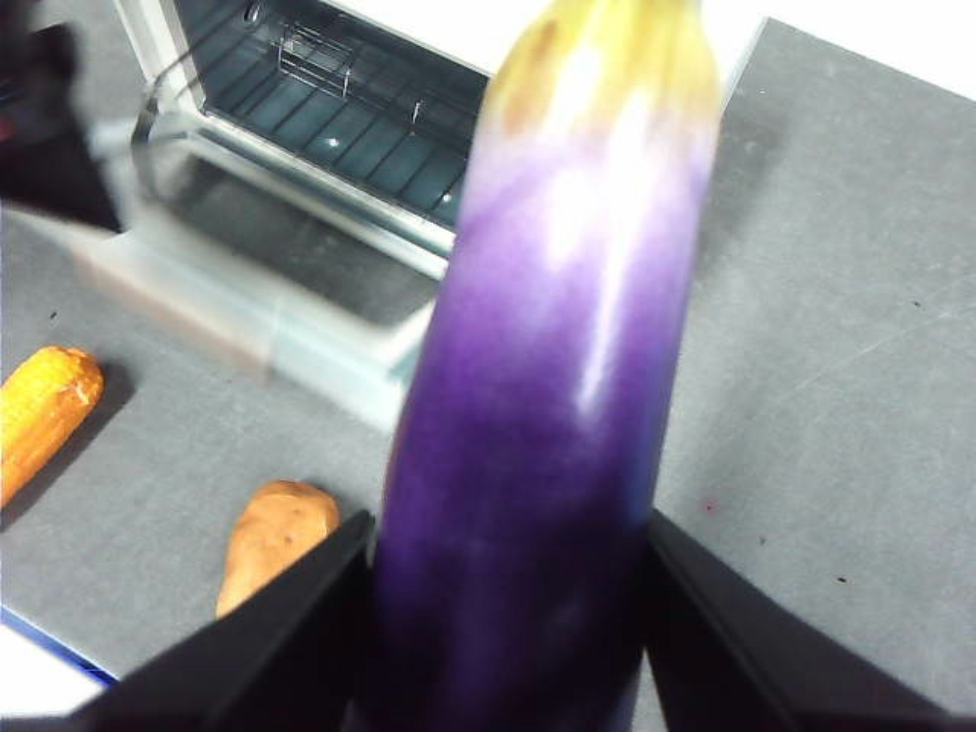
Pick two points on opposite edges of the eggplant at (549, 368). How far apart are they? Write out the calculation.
True span ≈ 3.3 cm
Edges: (423, 350), (671, 386)
Span in the image = √((671 - 423)² + (386 - 350)²) = 251 px
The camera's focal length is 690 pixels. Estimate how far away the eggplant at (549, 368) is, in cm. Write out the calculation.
Distance = focal length · true span / span in the image = 690 · 3.3 / 251 = 9.1 cm
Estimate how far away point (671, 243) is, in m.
0.09
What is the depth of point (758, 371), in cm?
50.2
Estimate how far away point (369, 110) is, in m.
0.55
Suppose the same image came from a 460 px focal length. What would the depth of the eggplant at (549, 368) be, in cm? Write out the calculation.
Distance = focal length · true span / span in the image = 460 · 3.3 / 251 = 6.0 cm
